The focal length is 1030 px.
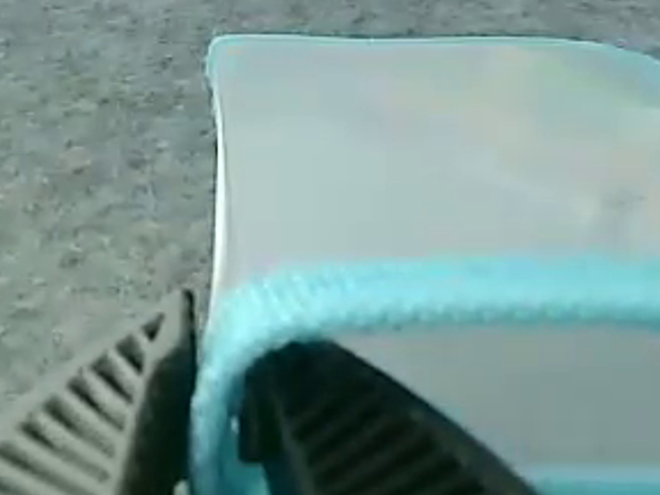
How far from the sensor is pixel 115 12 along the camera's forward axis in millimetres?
347

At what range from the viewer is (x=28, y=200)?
28.9cm

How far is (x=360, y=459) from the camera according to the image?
10.4cm

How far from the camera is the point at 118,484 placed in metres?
0.10

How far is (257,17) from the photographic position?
0.34 metres

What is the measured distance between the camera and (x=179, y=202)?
0.28 metres

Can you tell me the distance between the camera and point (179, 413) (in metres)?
0.12

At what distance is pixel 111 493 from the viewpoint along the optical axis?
0.317 feet

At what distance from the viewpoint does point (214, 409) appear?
4.69 inches

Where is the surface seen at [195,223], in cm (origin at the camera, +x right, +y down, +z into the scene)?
(-3.6, -0.7, 27.9)
